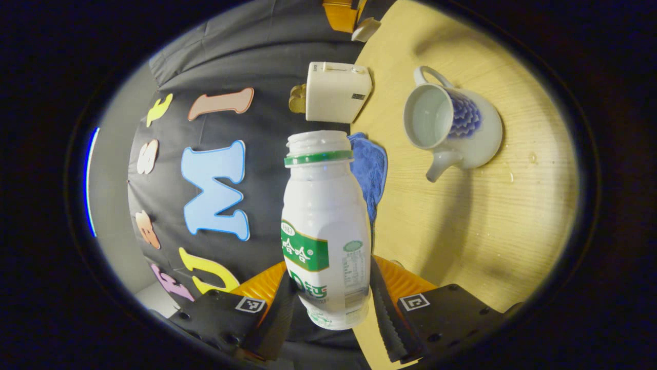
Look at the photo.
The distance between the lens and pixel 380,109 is 14.0 inches.
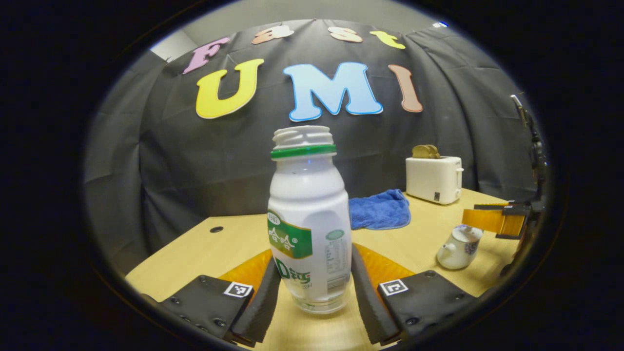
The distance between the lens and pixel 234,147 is 21.5 inches.
